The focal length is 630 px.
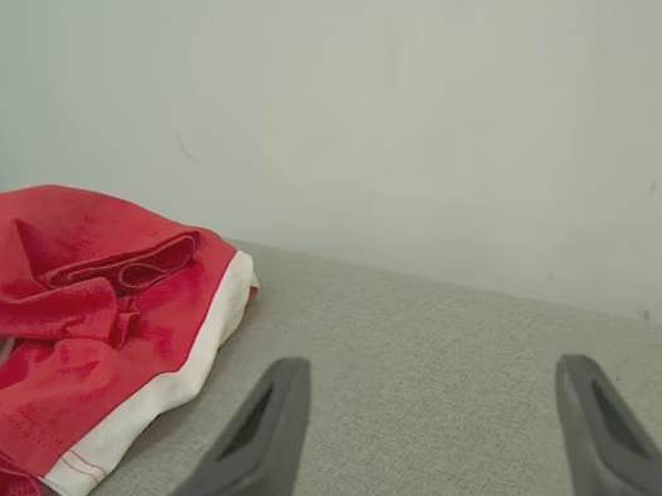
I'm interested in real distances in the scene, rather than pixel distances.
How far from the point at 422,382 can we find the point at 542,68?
0.286m

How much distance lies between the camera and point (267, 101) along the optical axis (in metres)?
0.655

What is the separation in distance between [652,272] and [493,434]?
0.292 meters

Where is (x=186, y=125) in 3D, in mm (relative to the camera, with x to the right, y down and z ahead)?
(-155, -133, 744)

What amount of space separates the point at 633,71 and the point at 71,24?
629mm

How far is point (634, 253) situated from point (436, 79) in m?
0.221

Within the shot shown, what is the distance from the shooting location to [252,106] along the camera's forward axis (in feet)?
2.197

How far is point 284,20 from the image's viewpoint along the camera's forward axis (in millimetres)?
600

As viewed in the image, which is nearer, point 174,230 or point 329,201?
point 174,230

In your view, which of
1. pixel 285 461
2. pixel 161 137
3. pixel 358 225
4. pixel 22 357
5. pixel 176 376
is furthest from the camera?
pixel 161 137

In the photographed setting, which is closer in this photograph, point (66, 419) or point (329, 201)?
point (66, 419)

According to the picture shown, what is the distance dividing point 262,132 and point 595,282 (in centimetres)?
36.9

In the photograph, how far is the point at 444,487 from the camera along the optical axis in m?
0.240

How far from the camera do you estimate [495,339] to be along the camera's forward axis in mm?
336

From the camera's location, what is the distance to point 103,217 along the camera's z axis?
1.345 feet

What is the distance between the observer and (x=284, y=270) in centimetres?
45.6

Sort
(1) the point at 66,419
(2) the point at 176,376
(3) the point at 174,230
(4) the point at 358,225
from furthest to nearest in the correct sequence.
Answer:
(4) the point at 358,225
(3) the point at 174,230
(2) the point at 176,376
(1) the point at 66,419

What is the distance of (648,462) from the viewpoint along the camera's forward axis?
0.073 meters

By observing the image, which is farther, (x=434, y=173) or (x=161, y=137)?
(x=161, y=137)

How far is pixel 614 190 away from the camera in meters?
0.469

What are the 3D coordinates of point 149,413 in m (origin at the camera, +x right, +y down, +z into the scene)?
(-0.080, 0.075, 0.294)

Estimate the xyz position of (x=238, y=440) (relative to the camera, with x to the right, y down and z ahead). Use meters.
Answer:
(-0.013, 0.028, 0.090)

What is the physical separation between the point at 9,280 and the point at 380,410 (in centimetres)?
19.7
